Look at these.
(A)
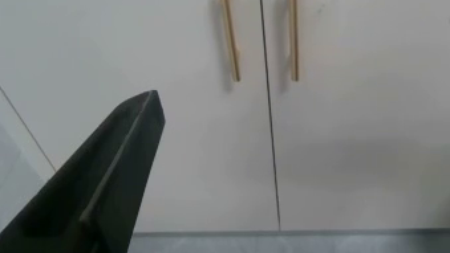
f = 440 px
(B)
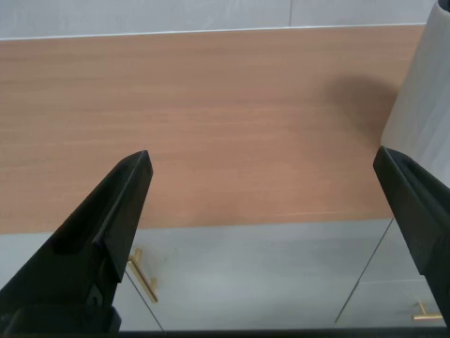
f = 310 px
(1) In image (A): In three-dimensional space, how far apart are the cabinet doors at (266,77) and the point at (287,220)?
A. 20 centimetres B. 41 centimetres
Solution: B.
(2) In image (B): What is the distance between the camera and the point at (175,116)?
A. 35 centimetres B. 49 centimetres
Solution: B.
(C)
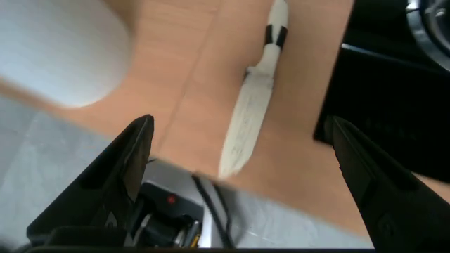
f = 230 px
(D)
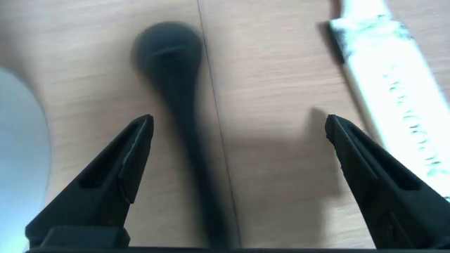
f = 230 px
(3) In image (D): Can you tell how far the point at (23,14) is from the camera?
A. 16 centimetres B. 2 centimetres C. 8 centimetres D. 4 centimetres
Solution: A.
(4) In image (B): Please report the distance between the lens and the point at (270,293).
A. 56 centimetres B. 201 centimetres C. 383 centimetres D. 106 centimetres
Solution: A.
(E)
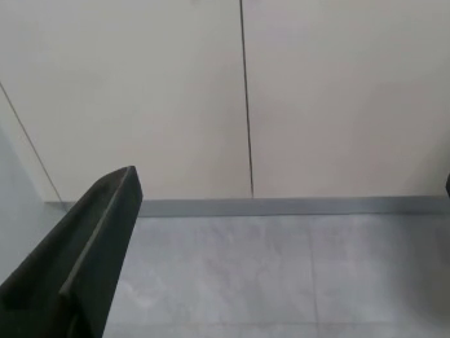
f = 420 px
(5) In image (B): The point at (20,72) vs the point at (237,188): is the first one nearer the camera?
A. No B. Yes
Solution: A.
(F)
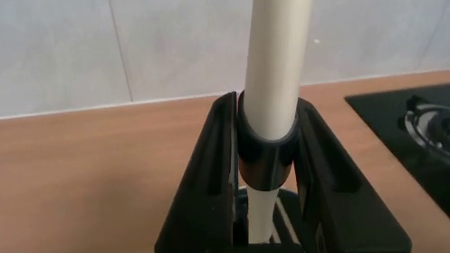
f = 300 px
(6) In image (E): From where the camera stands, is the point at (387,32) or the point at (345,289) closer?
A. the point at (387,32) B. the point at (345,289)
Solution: A.
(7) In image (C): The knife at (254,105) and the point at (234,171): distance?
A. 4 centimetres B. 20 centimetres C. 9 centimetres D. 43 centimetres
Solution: C.
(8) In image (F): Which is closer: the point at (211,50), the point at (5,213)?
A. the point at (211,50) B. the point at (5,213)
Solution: B.
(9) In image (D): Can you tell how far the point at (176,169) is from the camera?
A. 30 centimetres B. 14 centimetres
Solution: B.
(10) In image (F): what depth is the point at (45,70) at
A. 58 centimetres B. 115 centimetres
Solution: A.
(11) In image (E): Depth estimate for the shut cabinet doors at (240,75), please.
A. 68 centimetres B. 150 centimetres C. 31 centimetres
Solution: A.
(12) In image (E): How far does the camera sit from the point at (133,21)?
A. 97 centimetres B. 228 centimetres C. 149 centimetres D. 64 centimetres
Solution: D.
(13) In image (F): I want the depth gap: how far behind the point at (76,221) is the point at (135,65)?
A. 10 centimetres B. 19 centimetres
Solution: B.
